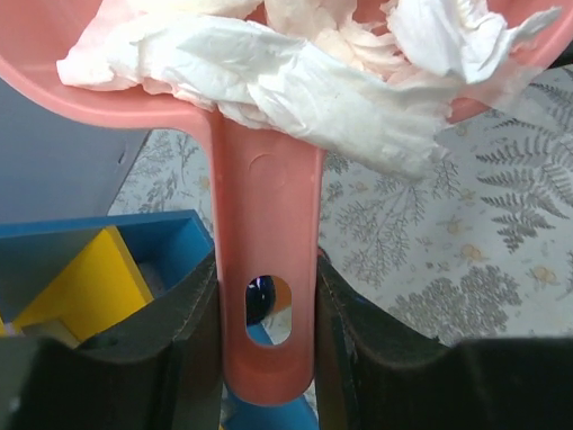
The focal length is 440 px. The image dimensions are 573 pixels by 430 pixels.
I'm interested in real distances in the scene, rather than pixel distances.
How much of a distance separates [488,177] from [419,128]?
1.124 ft

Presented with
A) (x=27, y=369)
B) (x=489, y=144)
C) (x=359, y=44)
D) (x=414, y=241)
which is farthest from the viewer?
(x=414, y=241)

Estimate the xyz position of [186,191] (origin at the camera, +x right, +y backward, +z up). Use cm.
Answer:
(-12.5, -54.9, 2.9)

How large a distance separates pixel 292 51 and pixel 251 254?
5.3 centimetres

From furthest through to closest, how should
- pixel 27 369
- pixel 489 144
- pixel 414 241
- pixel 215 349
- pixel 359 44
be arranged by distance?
pixel 414 241
pixel 489 144
pixel 359 44
pixel 215 349
pixel 27 369

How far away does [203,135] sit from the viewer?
0.10m

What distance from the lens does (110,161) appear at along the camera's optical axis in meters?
0.58

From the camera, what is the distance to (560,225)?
0.37 m

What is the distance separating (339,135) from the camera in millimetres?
86

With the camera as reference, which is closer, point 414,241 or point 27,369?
point 27,369

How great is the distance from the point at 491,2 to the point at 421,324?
0.37 m

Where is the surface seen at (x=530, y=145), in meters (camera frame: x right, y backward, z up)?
(0.207, -0.377, 0.059)

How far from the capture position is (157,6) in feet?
0.29

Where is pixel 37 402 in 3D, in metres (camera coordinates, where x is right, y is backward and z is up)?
(-0.018, -0.031, -0.013)

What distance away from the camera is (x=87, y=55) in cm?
9.1

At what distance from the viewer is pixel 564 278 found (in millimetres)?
372

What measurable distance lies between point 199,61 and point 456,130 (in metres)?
0.37

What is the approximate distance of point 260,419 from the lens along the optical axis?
0.51m

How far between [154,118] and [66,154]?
1.600 feet

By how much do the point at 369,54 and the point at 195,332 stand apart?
0.215 feet

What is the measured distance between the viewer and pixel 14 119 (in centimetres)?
43.8

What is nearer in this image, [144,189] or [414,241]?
[414,241]
